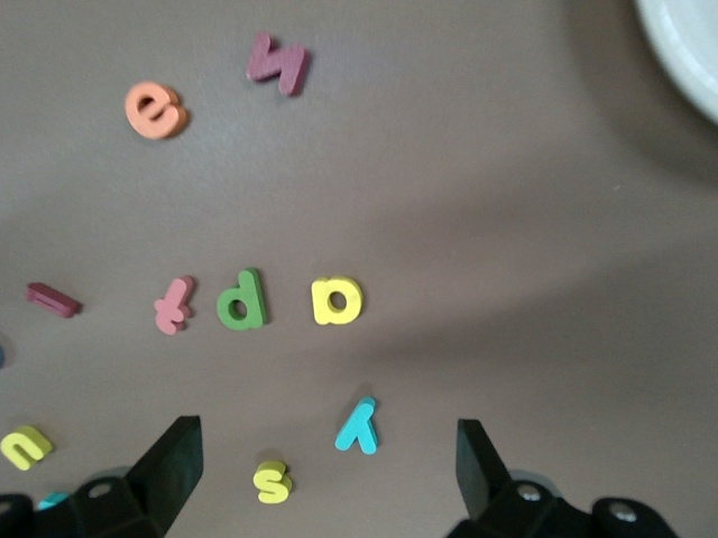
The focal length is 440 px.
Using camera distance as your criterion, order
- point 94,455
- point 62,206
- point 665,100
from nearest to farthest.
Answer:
point 665,100
point 62,206
point 94,455

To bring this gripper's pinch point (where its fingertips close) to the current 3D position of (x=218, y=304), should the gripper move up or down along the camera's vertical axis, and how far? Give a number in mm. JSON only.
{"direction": "up", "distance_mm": 42}

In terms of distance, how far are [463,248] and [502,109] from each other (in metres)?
0.068

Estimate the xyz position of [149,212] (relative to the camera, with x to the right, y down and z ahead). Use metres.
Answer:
(-0.113, -0.031, 0.231)

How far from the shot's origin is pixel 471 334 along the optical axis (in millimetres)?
231

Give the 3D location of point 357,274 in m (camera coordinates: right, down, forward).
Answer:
(-0.002, 0.002, 0.228)

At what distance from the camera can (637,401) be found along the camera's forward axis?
231 millimetres

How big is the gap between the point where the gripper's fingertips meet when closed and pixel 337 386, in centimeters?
8.3

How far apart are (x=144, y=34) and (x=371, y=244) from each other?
15.1 cm

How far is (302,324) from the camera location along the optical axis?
239mm

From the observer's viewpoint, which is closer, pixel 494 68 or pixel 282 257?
pixel 494 68

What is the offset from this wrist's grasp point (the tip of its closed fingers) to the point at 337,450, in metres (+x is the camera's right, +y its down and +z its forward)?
(-0.004, 0.047, 0.093)

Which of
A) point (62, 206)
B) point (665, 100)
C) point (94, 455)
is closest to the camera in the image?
point (665, 100)

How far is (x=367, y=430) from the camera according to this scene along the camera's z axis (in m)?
0.242

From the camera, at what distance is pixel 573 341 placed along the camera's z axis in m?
0.226

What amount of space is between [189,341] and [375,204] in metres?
0.133

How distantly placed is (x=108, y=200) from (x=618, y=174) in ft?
0.850

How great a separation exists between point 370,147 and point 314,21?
0.205 ft

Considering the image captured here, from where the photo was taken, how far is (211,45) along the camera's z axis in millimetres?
207

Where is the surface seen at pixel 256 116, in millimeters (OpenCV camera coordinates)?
(-52, -76, 213)

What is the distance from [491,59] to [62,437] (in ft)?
1.090

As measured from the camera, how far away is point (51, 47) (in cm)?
21.5

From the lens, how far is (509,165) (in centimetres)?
20.7

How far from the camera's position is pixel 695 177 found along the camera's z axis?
7.83 inches

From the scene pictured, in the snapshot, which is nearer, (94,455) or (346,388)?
(346,388)

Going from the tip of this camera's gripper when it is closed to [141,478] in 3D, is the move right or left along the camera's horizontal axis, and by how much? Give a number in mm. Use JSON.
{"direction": "left", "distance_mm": 47}

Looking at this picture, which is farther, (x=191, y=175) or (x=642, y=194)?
(x=191, y=175)
